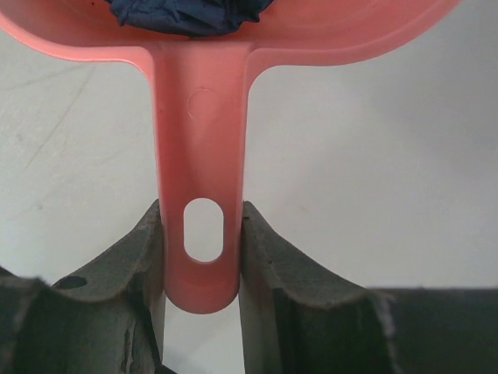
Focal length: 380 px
estimated width of the dustpan handle - 2.4 centimeters
